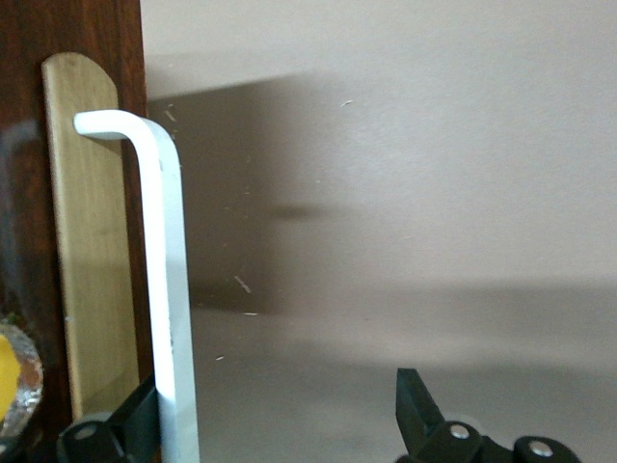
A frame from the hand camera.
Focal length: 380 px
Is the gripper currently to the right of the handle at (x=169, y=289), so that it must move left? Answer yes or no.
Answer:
Yes
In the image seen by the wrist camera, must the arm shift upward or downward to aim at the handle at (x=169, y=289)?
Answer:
Up
